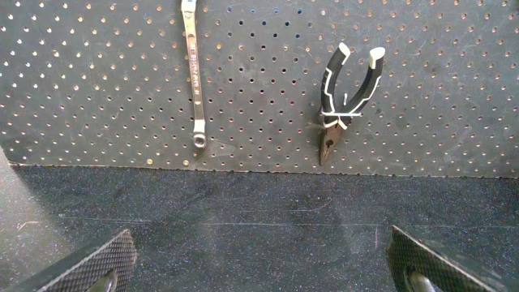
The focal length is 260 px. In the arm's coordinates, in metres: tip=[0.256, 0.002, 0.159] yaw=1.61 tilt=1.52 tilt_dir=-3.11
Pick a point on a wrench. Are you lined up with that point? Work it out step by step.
Wrench: pixel (195, 77)
Going straight down, the gripper lands: below the image
Gap right in the image ~ -0.084 m
Gap up in the image ~ 0.236 m
Image right, in the arm's axes = (cos(yaw), sin(yaw)) = (cos(1.61), sin(1.61)) = (-0.039, 0.999)
Image up, in the arm's axes = (-sin(yaw), cos(yaw)) = (-0.999, -0.039)
Move = gap right * image right + gap up * image up = -0.084 * (-0.039, 0.999) + 0.236 * (-0.999, -0.039) = (-0.232, -0.093) m
Target = tip + move = (0.256, 0.002) + (-0.232, -0.093) = (0.024, -0.091) m
Length of the move = sqrt((-0.232)**2 + (-0.093)**2) = 0.250 m
Lined up (within 0.02 m)? 0.250 >= 0.02, so no
